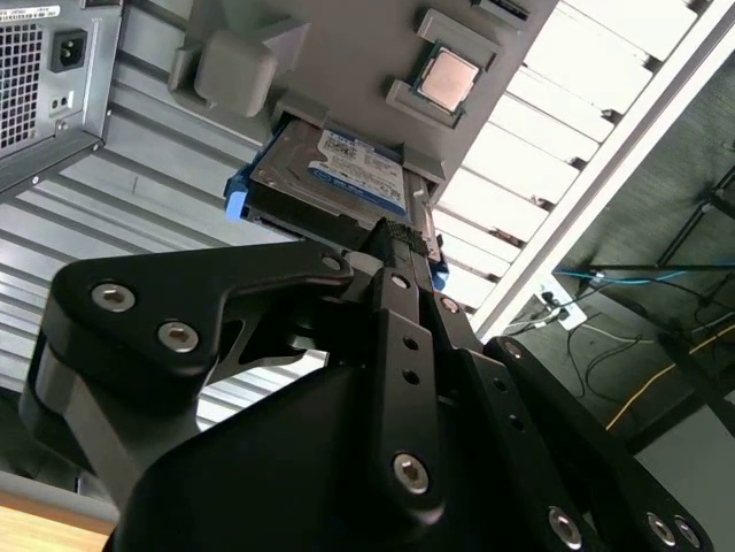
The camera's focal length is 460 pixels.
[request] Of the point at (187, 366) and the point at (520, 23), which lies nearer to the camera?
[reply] point at (187, 366)
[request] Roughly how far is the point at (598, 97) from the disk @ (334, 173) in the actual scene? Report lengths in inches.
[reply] 8.5
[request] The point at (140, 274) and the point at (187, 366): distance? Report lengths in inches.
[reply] 0.9
